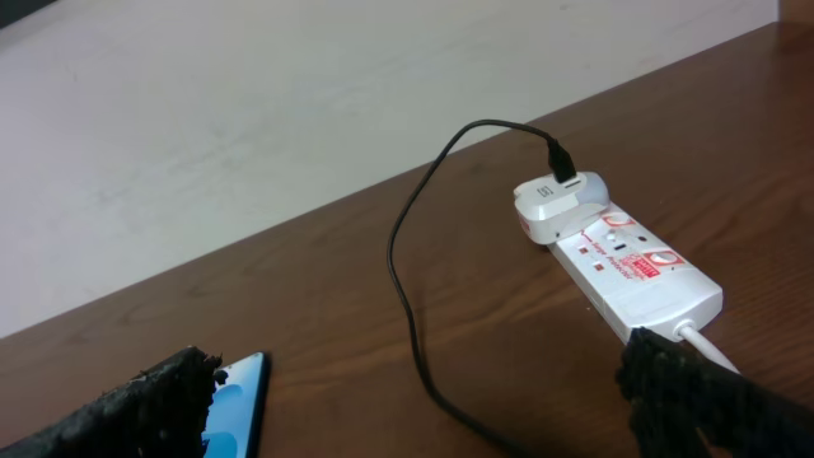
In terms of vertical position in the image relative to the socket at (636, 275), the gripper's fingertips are further down.
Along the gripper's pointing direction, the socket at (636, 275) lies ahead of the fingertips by 6.3 in.
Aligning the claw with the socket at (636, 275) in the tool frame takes 6.0 in to the right and 2.7 in down.
